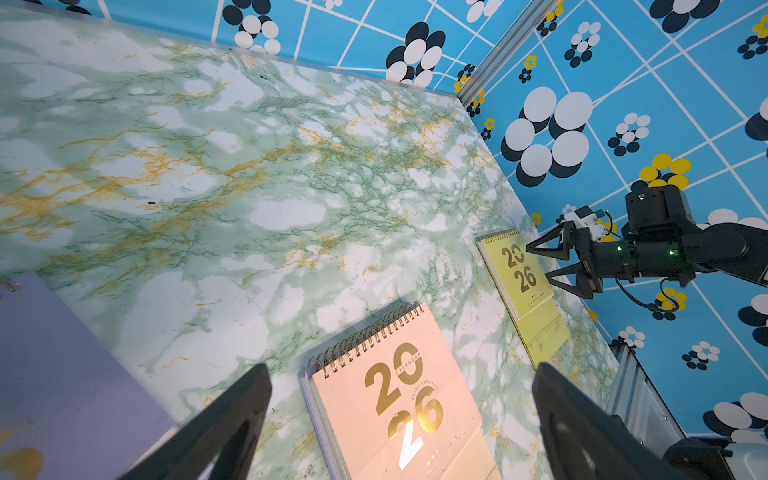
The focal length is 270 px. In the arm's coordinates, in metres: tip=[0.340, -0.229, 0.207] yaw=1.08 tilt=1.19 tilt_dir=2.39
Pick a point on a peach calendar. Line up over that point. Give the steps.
Peach calendar: pixel (394, 419)
Going straight down, the gripper lands at: (272, 412)
Gap right in the image ≈ 0.107 m
Gap up in the image ≈ -0.002 m
Image right, in the arm's axes = (cos(yaw), sin(yaw)) = (cos(1.08), sin(1.08)) = (0.471, 0.882)
Image up, in the arm's axes = (-sin(yaw), cos(yaw)) = (-0.882, 0.471)
Move = gap right · image right + gap up · image up = 0.107 · (0.471, 0.882) + (-0.002) · (-0.882, 0.471) = (0.052, 0.093) m
Target = tip + move = (0.340, -0.229) + (0.052, 0.093) = (0.392, -0.136) m
Length of the move = √(0.052² + 0.093²) = 0.107 m
Already lined up (within 0.02 m)? 0.107 ≥ 0.02, so no
